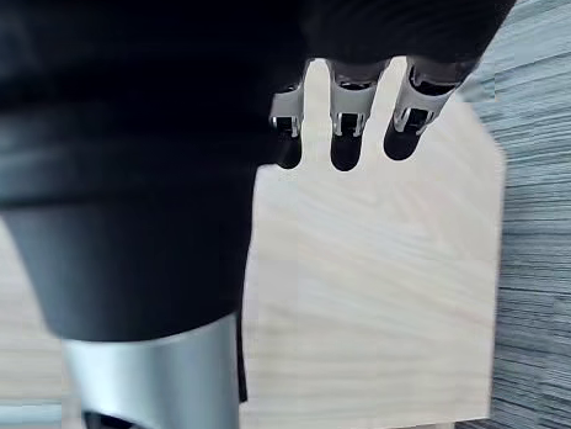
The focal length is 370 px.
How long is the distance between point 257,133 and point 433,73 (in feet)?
0.240

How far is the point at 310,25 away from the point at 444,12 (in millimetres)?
24

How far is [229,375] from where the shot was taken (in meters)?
0.076

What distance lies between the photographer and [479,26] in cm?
7.6

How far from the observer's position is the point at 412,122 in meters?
0.151

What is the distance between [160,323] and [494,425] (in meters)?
0.690

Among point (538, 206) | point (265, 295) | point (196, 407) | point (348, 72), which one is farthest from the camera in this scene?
point (538, 206)

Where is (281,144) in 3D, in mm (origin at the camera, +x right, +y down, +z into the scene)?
(-1, -12, 67)

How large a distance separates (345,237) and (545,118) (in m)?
0.538

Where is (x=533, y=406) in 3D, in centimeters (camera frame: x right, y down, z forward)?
(37.8, 29.1, 53.3)

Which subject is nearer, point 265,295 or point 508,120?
point 265,295

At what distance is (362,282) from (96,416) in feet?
1.078

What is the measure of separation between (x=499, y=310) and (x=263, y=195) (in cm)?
52.0

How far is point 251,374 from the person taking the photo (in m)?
0.283

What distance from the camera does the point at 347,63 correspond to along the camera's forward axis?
0.085 metres

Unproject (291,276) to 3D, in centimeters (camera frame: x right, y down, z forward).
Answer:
(0.5, 5.4, 31.7)

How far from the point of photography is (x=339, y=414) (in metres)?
0.334

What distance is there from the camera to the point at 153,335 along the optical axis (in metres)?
0.062

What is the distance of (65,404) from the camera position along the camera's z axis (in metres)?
0.190

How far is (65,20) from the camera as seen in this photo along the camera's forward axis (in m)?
0.042

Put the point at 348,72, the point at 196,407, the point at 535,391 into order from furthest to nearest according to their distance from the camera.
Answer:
the point at 535,391
the point at 348,72
the point at 196,407

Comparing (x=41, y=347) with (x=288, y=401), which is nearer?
(x=41, y=347)
